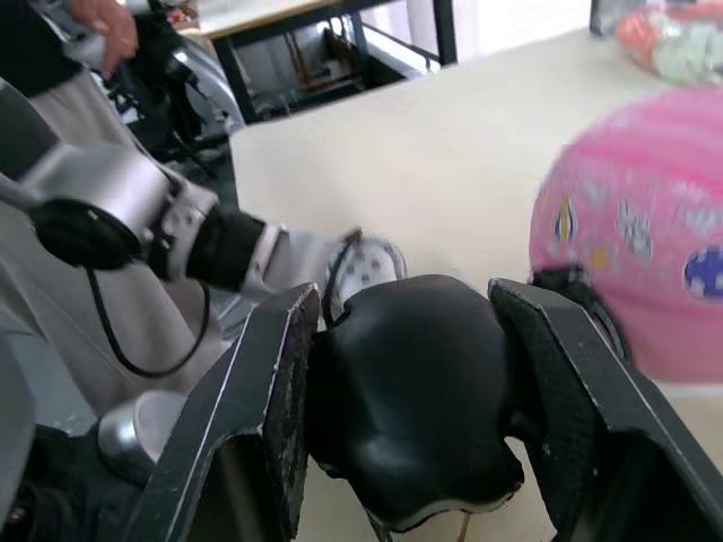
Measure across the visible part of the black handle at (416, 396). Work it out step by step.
Physical size ≈ 4.3 cm
Opposite edges: (388, 282), (445, 510)
Size in the image = √((445 − 388)² + (510 − 282)²) = 235 px
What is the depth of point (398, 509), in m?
0.067
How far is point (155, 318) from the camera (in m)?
0.847
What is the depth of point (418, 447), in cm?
6.8
